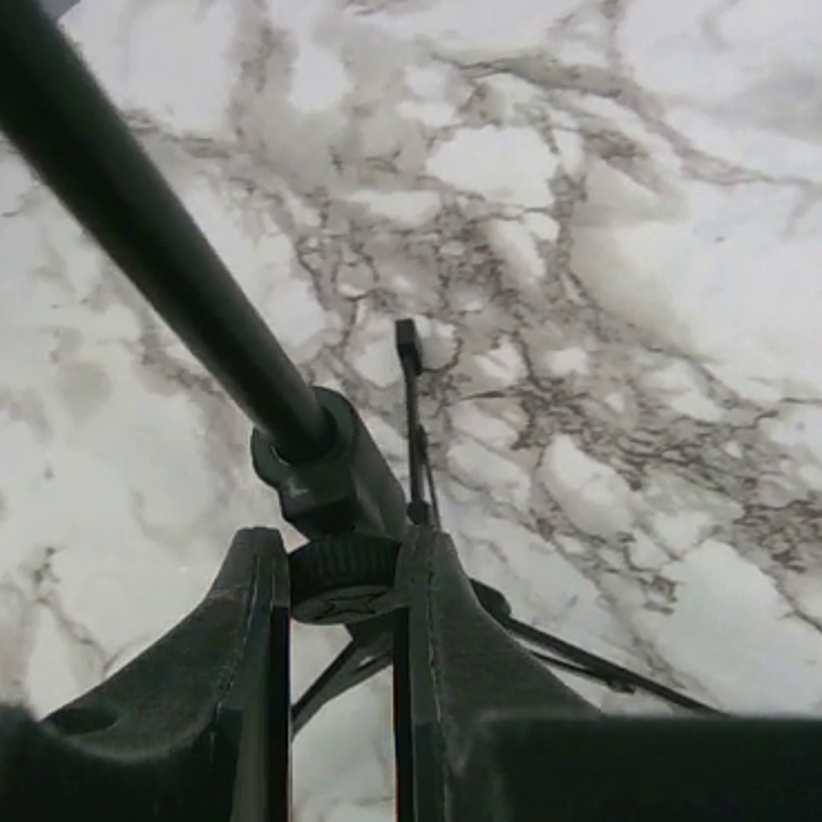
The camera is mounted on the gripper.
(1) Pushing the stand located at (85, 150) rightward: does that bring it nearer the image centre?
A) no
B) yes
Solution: B
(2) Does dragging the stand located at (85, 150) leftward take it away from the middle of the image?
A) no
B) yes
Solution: B
